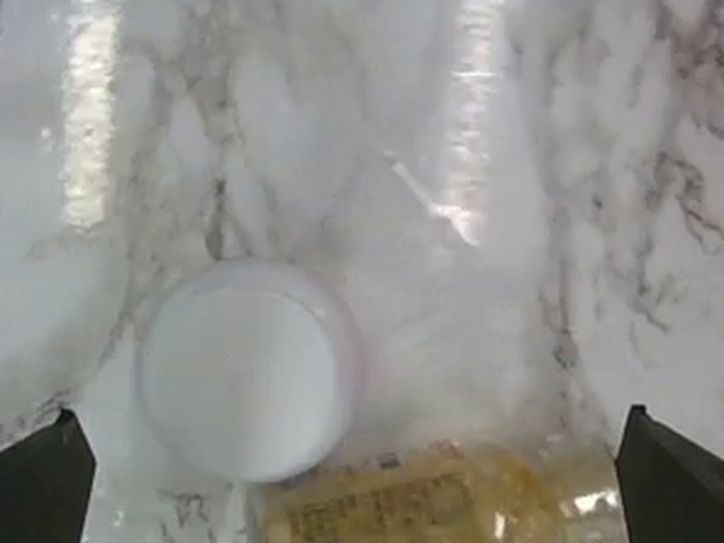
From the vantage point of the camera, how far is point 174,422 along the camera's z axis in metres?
0.185

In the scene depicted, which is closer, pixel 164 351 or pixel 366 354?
pixel 164 351

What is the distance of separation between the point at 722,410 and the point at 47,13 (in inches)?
8.85

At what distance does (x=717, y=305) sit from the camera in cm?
28.0

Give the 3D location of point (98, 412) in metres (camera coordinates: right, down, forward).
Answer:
(-0.074, 0.040, 0.271)

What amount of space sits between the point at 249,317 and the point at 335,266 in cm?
9.0

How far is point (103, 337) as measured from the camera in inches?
10.67

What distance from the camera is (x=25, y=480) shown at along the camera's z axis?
0.124m

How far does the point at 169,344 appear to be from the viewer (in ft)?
0.609

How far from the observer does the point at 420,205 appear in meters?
0.275

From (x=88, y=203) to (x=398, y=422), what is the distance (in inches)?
4.22

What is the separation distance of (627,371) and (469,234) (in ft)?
0.203

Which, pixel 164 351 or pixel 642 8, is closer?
pixel 164 351

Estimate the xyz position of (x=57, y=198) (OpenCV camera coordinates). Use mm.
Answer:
(-85, -20, 270)

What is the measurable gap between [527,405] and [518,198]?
6.0cm

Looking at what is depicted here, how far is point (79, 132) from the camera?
0.888 ft

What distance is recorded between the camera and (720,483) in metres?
0.109

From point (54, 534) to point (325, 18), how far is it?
0.181 meters

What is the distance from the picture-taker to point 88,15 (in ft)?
0.889

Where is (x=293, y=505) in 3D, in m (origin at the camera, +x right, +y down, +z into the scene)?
(-0.017, 0.058, 0.235)
